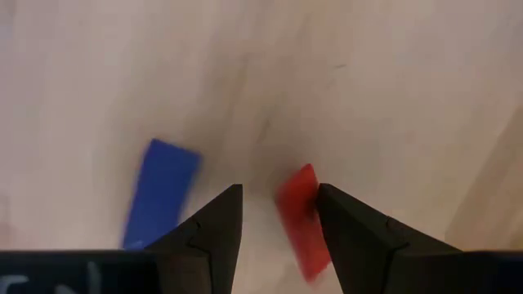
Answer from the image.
For a straight-on approach to the red eraser seen at (302, 220), shift the end effector 0.3 inches to the right and 0.4 inches down.
The Euclidean distance from the gripper fingertips to the blue eraser seen at (160, 193) is 2.0 inches.
The distance between the lens and the red eraser seen at (302, 220) is 4.3 inches.
